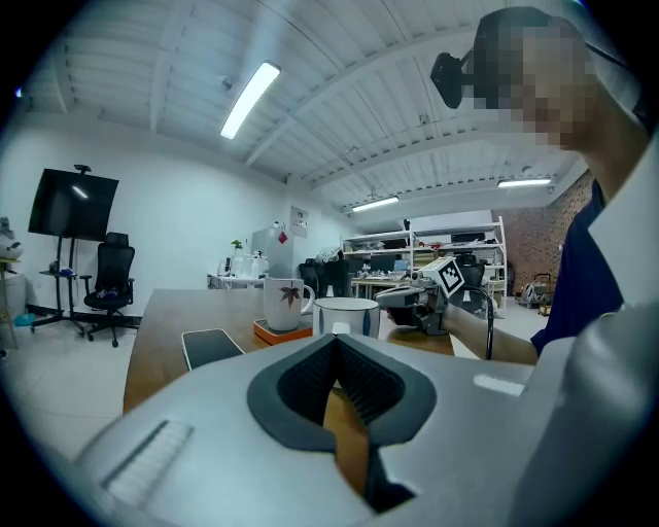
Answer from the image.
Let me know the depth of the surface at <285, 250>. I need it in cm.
244.1 cm
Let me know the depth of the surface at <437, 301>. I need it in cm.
26.5 cm
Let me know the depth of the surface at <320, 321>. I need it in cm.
14.9 cm
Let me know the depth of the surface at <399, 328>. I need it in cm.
33.1 cm
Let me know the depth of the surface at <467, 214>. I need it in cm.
339.4 cm
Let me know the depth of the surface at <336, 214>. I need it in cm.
428.2 cm
